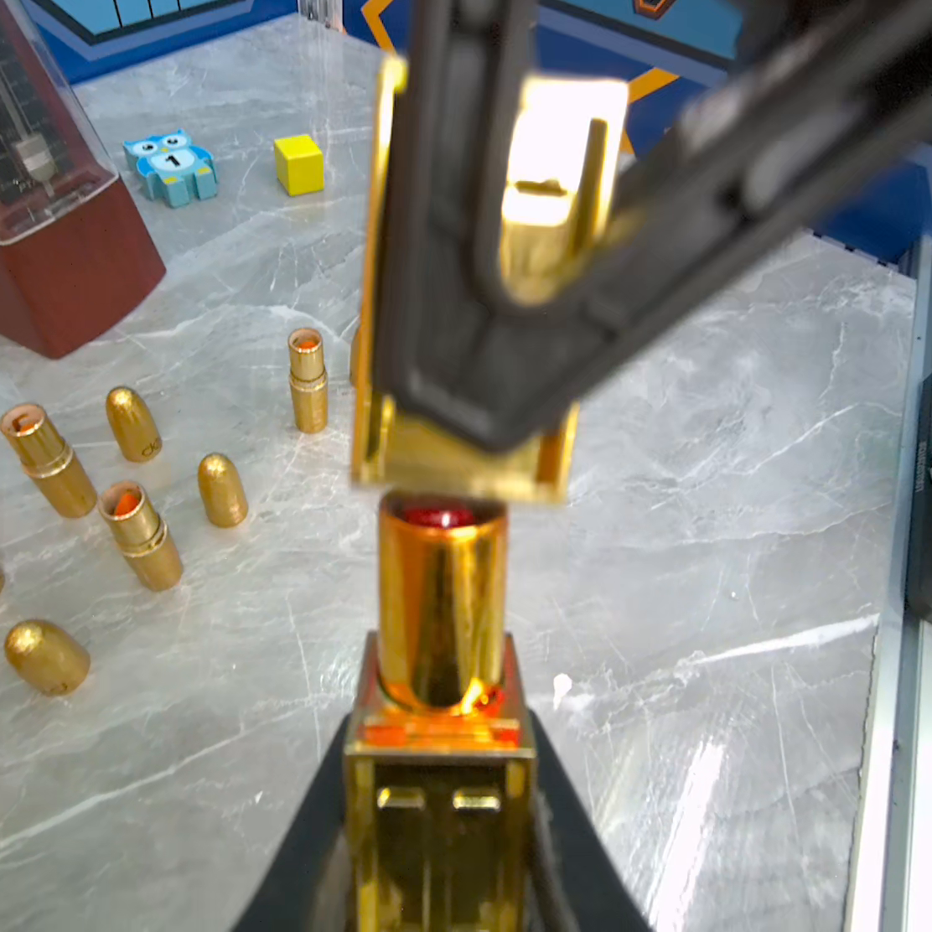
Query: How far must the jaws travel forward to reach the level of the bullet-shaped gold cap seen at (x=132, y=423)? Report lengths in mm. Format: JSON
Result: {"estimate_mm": 179}
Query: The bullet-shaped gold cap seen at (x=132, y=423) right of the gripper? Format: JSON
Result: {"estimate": false}
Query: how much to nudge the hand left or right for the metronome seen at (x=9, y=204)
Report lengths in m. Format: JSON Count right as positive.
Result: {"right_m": -0.212}
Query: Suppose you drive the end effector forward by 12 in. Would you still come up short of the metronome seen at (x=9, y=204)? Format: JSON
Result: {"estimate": false}
